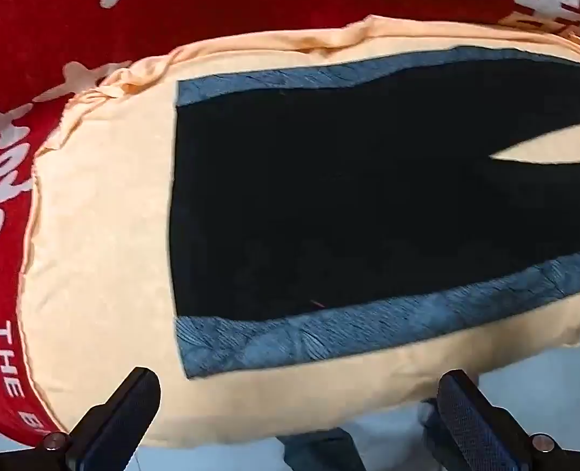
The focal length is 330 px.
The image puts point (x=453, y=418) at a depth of 90 mm.
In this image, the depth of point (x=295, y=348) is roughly 279 mm.
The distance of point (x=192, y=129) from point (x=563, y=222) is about 451 mm.
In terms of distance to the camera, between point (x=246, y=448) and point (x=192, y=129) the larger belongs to point (x=246, y=448).
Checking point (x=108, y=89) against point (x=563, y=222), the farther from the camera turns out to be point (x=108, y=89).
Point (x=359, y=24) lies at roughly 437 mm from the camera.
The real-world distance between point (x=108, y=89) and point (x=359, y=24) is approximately 395 mm.
